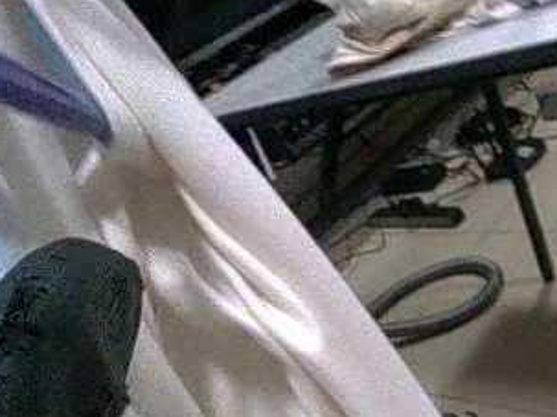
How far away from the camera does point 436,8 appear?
758 millimetres

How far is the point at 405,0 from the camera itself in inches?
30.46

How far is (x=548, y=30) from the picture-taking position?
1.980 feet

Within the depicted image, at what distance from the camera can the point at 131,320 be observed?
0.10m

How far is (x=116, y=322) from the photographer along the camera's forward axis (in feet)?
0.30
